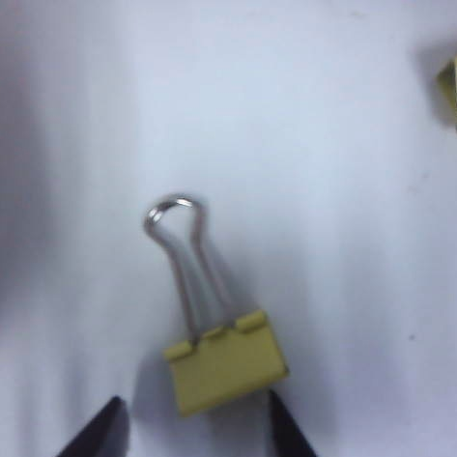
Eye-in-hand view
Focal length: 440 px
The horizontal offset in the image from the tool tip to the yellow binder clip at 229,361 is 0.7 cm right.
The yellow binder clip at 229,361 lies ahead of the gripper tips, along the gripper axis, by 0.6 cm.
